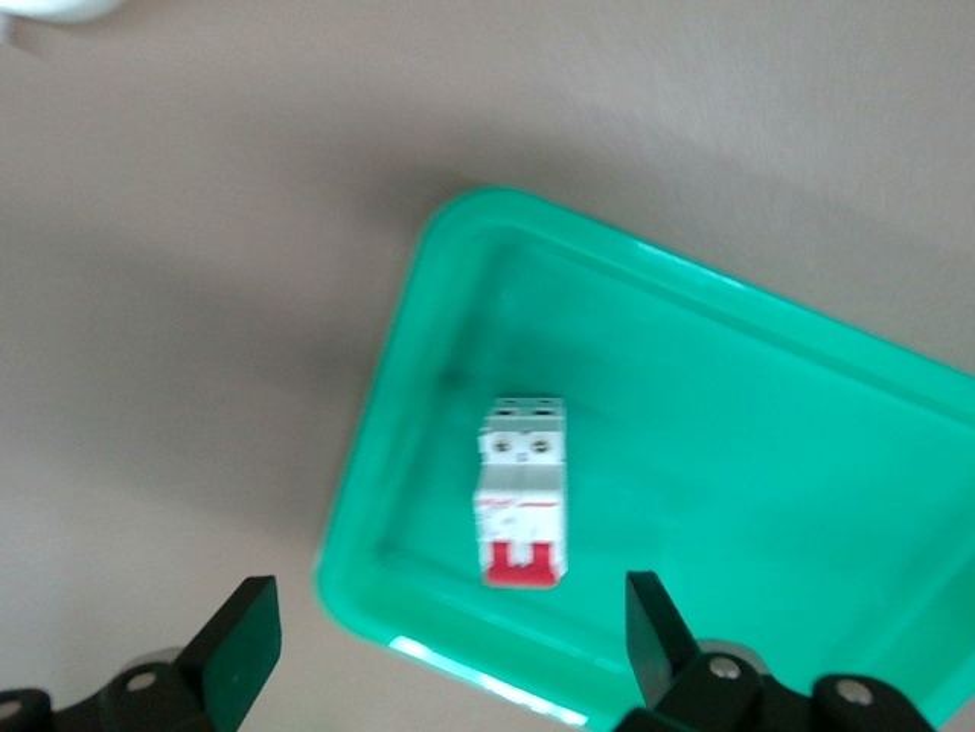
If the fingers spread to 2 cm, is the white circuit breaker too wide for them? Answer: yep
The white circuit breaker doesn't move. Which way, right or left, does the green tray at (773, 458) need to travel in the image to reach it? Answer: left
